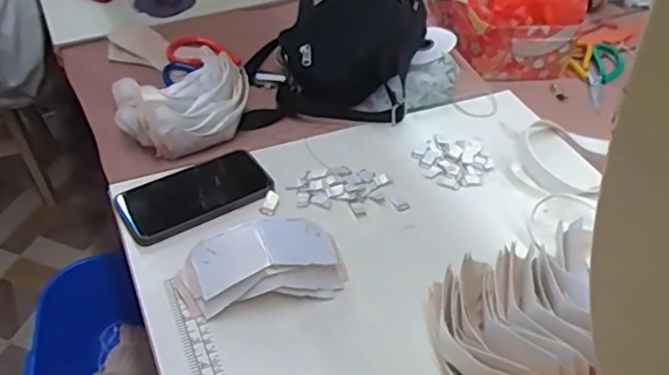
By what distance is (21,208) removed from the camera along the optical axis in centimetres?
154.9

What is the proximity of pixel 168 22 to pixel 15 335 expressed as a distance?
32.17 inches

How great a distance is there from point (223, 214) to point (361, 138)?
20.0 cm

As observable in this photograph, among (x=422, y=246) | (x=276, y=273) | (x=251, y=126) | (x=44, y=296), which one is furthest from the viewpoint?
(x=44, y=296)

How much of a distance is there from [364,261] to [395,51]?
14.07 inches

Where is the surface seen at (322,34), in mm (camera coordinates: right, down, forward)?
(-16, -208, 824)

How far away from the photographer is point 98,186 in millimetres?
1660

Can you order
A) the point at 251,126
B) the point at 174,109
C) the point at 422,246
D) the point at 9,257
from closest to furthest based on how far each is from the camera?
the point at 422,246 → the point at 174,109 → the point at 251,126 → the point at 9,257

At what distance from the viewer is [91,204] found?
162.6cm

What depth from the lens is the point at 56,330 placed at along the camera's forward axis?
128.6cm

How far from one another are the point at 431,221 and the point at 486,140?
0.501 ft

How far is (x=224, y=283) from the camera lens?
0.527m

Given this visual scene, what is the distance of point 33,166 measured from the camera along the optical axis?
60.27 inches

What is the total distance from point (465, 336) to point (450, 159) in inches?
10.83

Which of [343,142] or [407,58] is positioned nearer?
[343,142]

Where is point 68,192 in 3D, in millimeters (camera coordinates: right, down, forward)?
(-713, 13, 1630)

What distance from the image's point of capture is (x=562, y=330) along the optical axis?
48.2 cm

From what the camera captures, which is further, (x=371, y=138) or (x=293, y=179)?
(x=371, y=138)

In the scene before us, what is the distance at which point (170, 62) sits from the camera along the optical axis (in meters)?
0.857

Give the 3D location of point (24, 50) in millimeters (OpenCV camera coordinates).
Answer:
(-596, -264, 1168)

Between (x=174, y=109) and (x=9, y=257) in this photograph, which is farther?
(x=9, y=257)

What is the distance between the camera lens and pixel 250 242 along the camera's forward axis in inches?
20.98

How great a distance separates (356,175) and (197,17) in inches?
15.80
